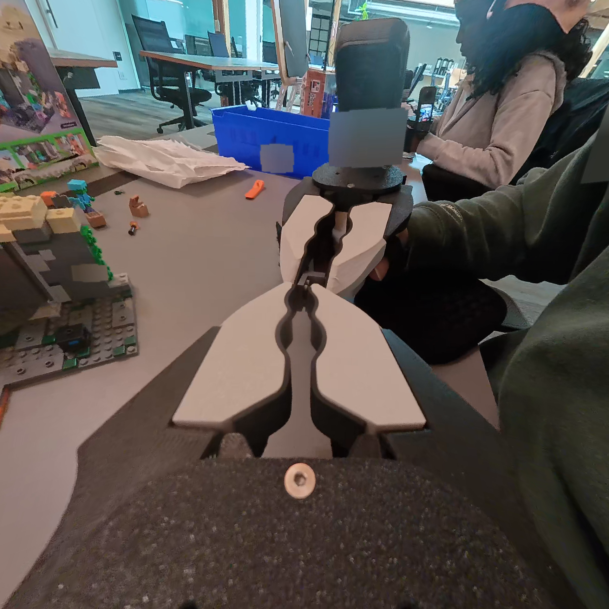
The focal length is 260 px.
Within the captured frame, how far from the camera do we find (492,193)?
12.83 inches

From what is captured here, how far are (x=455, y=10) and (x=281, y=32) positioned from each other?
0.521 metres

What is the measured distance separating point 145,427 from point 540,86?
3.573 feet

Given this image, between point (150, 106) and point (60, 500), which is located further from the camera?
point (150, 106)

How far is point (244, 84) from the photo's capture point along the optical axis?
3.580 metres

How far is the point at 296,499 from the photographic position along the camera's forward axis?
47mm

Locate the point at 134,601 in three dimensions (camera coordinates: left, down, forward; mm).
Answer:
(24, 42, 36)

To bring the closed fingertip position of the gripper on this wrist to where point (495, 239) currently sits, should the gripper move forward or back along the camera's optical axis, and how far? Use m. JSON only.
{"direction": "forward", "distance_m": 0.158}

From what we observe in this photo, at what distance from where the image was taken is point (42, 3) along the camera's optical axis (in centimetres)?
335.5

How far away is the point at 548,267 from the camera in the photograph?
0.302 meters

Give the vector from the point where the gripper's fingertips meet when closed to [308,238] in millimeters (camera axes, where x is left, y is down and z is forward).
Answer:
(-4, -33, 19)

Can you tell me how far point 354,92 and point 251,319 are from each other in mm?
177

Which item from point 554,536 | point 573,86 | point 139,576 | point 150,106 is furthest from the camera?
point 150,106

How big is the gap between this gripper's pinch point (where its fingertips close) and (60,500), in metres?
0.183

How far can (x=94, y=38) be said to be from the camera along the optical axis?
403.5cm

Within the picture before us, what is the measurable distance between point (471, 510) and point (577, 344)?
0.617 feet

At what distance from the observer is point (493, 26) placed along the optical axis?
27.07 inches

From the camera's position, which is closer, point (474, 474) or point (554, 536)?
point (474, 474)

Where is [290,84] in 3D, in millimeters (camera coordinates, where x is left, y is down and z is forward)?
(48, -748, 867)

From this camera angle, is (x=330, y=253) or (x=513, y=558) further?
(x=330, y=253)

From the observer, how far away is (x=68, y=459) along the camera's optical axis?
0.524ft

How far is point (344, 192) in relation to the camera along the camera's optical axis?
19.6cm

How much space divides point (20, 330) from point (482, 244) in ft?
1.524

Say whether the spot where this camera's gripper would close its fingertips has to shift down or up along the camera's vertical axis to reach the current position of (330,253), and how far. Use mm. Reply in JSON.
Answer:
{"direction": "up", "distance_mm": 36}

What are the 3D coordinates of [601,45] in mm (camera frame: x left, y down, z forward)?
(-4108, -3586, 3534)

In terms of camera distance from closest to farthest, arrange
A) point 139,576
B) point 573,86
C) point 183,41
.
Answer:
point 139,576 → point 573,86 → point 183,41

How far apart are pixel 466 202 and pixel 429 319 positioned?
0.528ft
